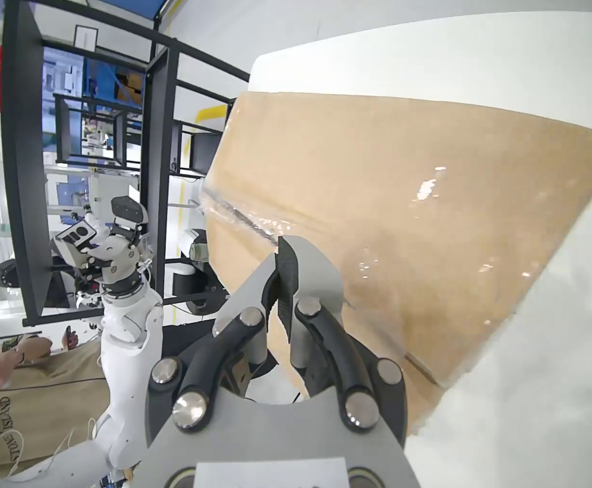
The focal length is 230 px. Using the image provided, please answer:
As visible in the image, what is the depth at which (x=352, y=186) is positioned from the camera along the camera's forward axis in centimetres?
14.8

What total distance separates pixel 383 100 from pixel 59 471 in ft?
2.381

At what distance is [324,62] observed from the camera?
15.27 inches

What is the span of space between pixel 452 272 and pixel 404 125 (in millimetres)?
94

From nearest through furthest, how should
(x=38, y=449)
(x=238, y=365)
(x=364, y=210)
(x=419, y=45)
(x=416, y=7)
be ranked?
(x=238, y=365) → (x=364, y=210) → (x=419, y=45) → (x=38, y=449) → (x=416, y=7)

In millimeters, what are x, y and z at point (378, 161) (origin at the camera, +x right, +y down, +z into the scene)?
(50, -49, 143)

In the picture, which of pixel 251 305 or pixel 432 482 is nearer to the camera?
pixel 251 305

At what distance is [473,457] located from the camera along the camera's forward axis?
24.7 centimetres

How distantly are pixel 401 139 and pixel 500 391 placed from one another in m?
0.273

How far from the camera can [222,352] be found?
0.238 ft

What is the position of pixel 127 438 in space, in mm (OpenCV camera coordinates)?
(-329, 382, 415)

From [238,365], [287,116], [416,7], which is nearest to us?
[238,365]

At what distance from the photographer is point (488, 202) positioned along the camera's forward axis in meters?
0.105

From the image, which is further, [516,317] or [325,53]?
[325,53]

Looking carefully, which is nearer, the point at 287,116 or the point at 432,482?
the point at 287,116

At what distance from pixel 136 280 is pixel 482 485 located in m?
0.560

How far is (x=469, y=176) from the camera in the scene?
0.118 meters

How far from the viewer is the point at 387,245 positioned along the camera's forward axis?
140 millimetres

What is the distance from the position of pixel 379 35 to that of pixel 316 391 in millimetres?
430

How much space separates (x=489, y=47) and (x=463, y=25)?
46 millimetres

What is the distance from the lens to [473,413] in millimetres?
250

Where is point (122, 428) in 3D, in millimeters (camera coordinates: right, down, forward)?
(-337, 360, 413)

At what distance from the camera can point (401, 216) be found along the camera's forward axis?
0.440 feet
